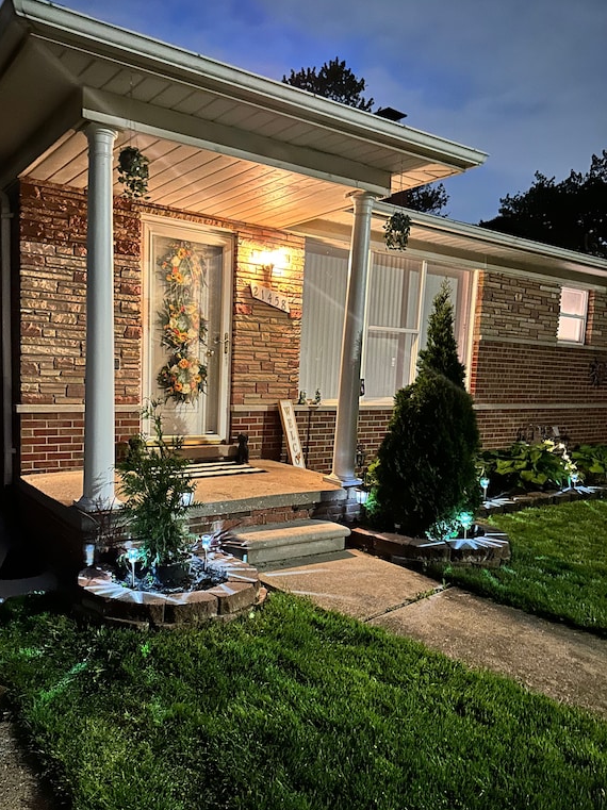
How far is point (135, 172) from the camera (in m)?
4.020
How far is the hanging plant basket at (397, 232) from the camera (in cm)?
557.0
